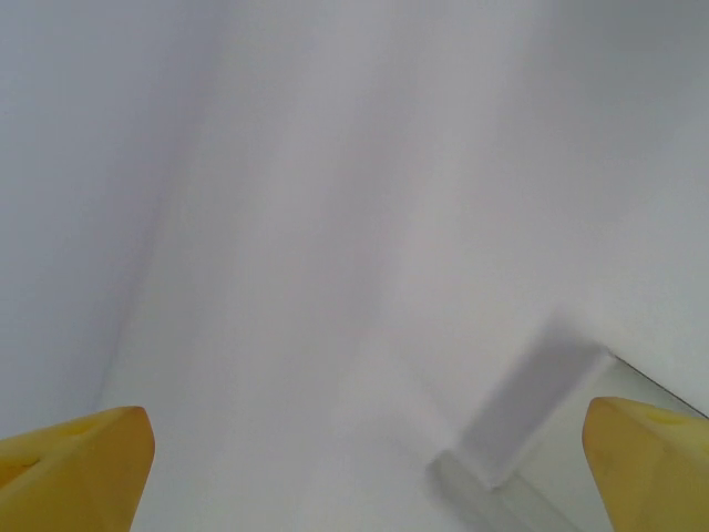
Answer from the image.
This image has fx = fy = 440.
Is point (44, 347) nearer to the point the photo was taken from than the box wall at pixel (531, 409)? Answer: nope
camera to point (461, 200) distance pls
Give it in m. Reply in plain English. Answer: The distance from the camera to point (461, 200) is 0.305m.
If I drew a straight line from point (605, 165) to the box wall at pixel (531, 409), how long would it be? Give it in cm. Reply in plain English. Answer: Straight-line distance, point (605, 165) to the box wall at pixel (531, 409): 16.0cm.
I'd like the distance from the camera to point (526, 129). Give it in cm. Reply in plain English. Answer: In this image, the depth of point (526, 129) is roughly 29.2cm.
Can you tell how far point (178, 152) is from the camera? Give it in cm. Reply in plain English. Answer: Looking through the camera, point (178, 152) is about 42.7cm away.
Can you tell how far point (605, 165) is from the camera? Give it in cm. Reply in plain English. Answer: Looking through the camera, point (605, 165) is about 27.0cm away.
